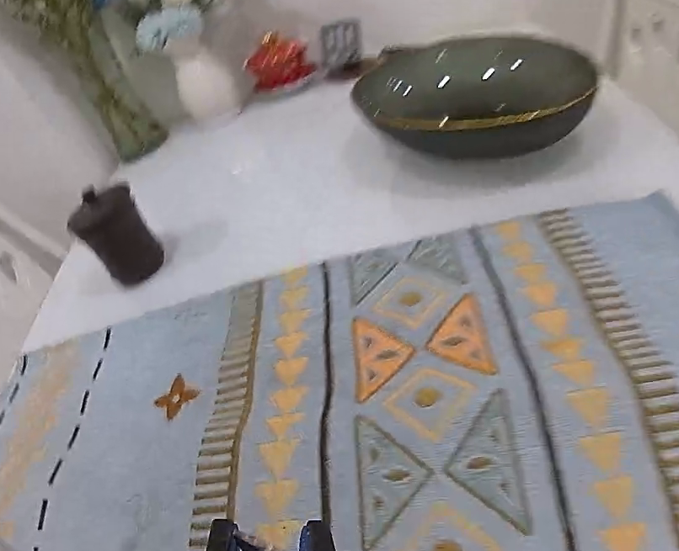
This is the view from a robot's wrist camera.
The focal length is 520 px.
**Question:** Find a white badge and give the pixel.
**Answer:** not found

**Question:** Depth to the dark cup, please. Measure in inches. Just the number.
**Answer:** 19.3

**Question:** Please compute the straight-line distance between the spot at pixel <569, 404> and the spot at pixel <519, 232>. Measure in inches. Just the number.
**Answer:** 6.6

